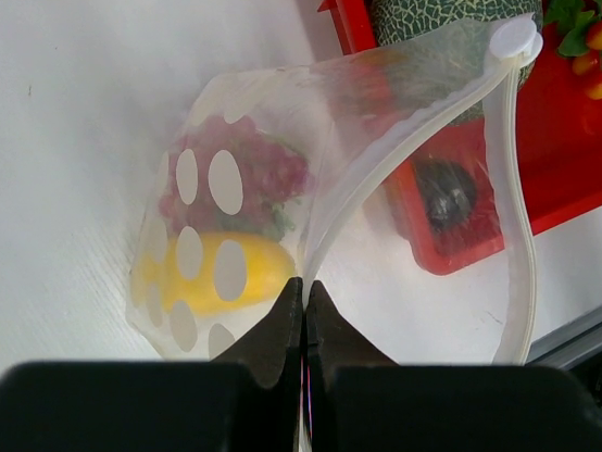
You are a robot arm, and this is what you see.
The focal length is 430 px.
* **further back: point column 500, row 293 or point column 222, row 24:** point column 500, row 293
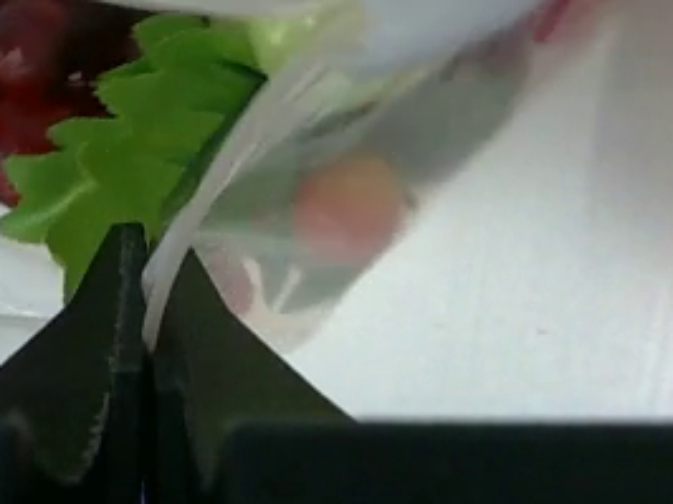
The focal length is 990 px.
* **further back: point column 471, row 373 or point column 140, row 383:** point column 471, row 373
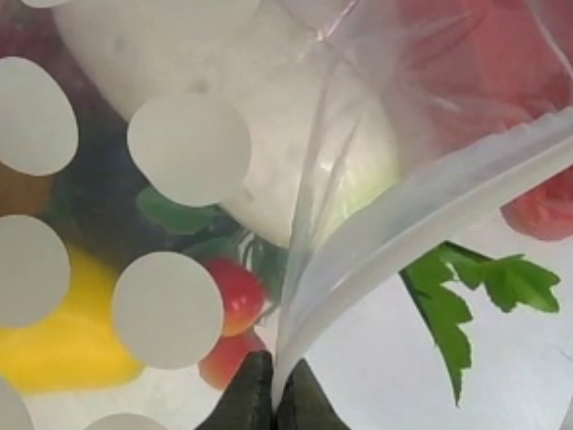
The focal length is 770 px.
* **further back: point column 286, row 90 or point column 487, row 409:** point column 487, row 409
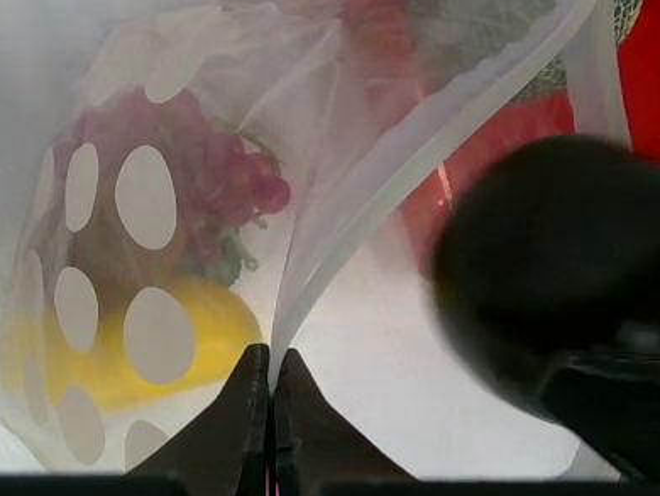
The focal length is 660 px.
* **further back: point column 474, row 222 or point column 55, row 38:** point column 55, row 38
